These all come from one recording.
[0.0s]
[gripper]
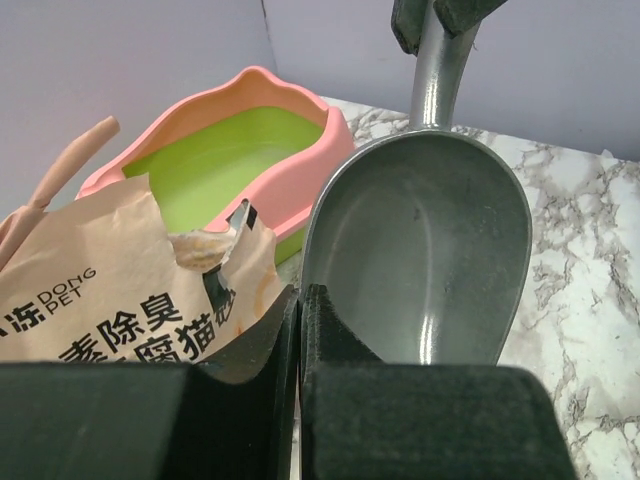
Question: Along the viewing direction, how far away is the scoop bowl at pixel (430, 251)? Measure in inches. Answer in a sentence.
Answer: The camera is 6 inches from the scoop bowl at pixel (430, 251).

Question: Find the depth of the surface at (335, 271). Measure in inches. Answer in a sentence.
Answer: I'd say 6 inches.

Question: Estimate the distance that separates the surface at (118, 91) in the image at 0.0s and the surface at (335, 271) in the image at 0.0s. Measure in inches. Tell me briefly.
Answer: Looks like 23 inches.

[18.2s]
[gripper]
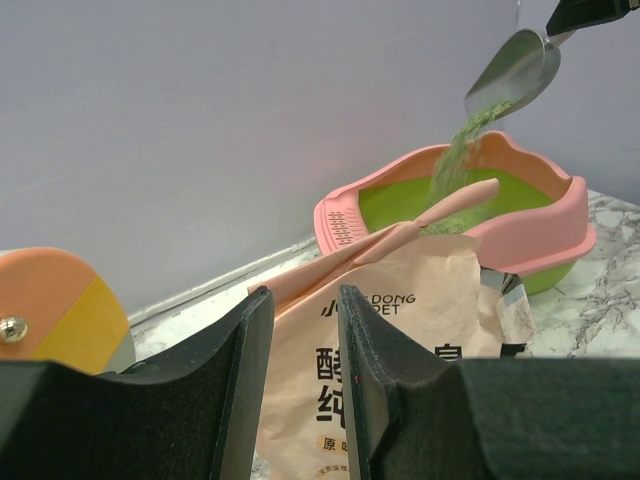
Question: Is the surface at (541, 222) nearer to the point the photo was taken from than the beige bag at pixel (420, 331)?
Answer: no

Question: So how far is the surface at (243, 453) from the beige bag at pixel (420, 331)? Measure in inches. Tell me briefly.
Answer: About 7 inches, straight-line.

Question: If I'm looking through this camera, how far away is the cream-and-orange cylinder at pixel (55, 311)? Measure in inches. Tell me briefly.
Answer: Roughly 14 inches.

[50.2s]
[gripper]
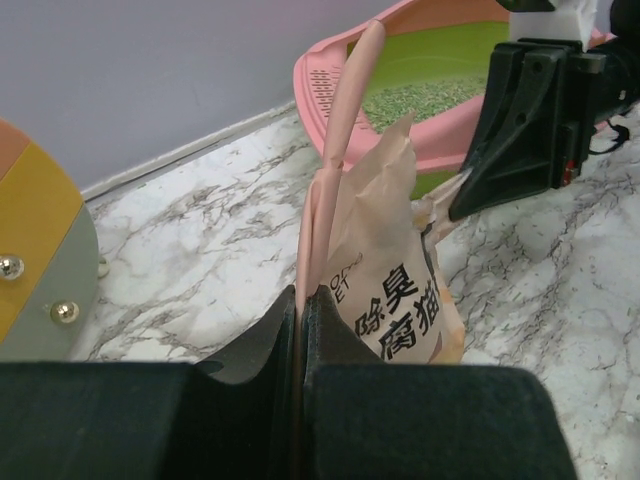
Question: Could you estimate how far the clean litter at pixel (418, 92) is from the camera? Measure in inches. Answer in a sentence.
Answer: I'd say 24 inches.

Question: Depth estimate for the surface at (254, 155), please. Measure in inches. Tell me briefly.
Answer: Estimated at 22 inches.

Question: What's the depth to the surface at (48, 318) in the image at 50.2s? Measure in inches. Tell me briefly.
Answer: Around 14 inches.

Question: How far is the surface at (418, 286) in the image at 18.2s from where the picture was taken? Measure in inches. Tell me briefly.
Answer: 10 inches or so.

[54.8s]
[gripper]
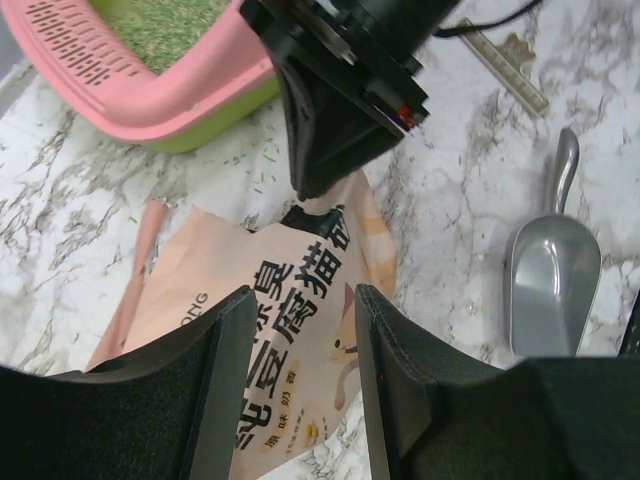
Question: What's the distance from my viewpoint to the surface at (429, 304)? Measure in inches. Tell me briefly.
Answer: Around 15 inches.

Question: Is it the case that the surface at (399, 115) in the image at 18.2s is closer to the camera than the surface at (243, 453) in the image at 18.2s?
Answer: no

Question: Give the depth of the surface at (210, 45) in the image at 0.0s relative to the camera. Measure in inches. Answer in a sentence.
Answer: It's 28 inches away.

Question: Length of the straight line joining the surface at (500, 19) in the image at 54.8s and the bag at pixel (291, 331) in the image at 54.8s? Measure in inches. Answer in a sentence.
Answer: It's about 18 inches.

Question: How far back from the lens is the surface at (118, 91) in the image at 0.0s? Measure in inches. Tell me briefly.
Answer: Somewhere near 23 inches.

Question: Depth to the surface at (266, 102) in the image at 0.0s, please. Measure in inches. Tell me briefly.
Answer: About 25 inches.

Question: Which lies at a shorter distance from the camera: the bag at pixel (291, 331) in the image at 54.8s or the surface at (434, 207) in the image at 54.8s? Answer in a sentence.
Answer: The bag at pixel (291, 331) in the image at 54.8s is closest.

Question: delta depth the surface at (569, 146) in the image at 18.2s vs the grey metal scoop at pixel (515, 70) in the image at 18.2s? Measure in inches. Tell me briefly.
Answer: 13 inches, approximately.

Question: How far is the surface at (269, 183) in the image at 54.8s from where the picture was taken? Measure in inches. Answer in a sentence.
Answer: The depth is 17 inches.

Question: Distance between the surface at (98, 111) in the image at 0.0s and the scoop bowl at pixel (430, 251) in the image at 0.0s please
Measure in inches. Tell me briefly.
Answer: Roughly 23 inches.

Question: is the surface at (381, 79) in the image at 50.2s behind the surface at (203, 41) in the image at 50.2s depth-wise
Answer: yes

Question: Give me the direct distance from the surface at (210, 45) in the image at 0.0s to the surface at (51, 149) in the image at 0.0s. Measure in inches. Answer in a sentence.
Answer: They're about 13 inches apart.

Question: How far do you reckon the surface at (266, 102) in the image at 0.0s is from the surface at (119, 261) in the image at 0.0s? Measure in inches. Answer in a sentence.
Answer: The distance is about 18 inches.

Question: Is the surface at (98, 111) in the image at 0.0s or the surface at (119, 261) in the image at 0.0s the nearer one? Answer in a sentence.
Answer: The surface at (119, 261) in the image at 0.0s is closest.

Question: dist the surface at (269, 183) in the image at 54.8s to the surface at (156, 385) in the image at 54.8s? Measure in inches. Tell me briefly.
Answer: Roughly 15 inches in a straight line.

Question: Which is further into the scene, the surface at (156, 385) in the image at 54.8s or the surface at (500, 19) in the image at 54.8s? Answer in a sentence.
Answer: I'd go with the surface at (500, 19) in the image at 54.8s.

